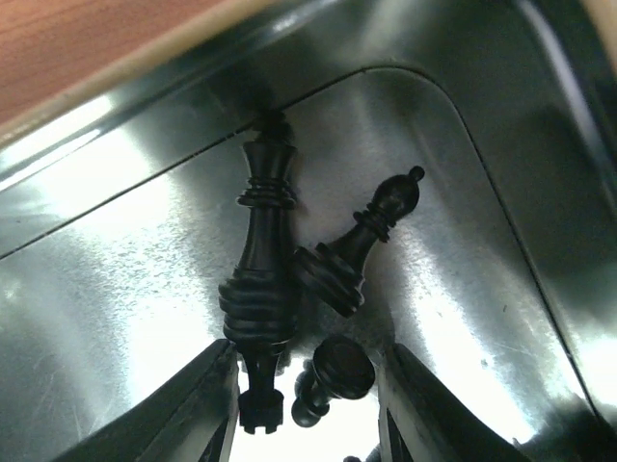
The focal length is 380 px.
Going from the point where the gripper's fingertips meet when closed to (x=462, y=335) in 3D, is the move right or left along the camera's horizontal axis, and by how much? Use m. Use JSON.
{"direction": "right", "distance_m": 0.038}

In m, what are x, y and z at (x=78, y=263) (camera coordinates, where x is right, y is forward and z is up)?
(-0.064, 0.104, -0.010)

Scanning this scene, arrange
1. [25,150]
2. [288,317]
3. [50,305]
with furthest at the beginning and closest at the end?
[50,305]
[288,317]
[25,150]

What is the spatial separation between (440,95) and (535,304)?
5.7cm

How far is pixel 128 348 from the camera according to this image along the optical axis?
0.107 meters

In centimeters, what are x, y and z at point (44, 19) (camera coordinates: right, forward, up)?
(-7.1, 10.1, 5.7)

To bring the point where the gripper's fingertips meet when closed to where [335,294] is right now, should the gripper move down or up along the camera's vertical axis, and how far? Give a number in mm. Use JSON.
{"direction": "up", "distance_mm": 18}

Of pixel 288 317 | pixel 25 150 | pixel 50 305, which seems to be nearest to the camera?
pixel 25 150

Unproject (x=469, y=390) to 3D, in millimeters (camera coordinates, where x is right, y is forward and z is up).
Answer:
(42, 98, -42)

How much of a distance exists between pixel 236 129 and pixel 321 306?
0.165ft

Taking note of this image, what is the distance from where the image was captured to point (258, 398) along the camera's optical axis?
0.291ft

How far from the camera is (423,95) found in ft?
0.296

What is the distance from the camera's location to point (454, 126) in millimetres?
90

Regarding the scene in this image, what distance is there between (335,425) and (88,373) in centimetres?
7.3

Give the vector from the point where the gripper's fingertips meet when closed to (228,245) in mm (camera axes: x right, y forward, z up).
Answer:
(-23, 5, 28)

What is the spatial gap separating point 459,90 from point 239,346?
75mm

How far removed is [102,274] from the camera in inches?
4.11

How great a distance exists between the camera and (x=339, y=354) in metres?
0.093

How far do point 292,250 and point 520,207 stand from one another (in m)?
0.055

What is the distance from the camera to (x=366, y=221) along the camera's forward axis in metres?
0.093

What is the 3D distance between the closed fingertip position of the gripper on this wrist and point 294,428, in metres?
0.026

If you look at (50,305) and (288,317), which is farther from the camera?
(50,305)

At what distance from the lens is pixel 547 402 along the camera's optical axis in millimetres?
96

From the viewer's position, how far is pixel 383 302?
98 millimetres

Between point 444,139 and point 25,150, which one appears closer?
point 25,150

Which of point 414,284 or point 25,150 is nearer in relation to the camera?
point 25,150
